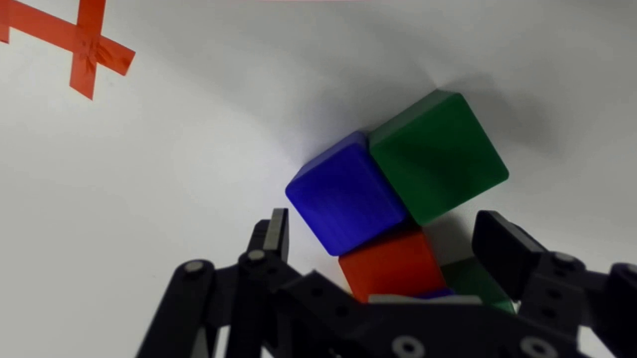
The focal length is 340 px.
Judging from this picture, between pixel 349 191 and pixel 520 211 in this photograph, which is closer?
pixel 349 191

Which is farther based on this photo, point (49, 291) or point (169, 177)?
point (49, 291)

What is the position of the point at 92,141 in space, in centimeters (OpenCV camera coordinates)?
(-16.2, -2.7, 25.0)

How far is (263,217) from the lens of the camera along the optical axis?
24.6 cm

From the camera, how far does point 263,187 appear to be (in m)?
0.240

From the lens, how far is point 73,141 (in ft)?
0.828

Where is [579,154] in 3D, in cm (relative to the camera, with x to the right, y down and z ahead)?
(15.9, -1.4, 20.4)

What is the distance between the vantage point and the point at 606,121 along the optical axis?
197 millimetres

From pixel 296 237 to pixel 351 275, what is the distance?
0.217 feet

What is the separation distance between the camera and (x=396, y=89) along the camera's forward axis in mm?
209

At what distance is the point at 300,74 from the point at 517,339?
181 millimetres

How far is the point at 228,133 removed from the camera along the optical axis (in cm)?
23.3

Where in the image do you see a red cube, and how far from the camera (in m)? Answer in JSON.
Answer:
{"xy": [392, 263], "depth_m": 0.185}

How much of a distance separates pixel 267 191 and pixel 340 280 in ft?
0.280

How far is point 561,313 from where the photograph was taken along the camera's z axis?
84 mm

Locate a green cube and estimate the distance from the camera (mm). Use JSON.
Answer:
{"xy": [442, 158], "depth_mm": 167}

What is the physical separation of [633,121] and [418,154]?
0.443 feet

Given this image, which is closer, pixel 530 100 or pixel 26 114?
pixel 530 100

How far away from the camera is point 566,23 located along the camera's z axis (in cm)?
18.6
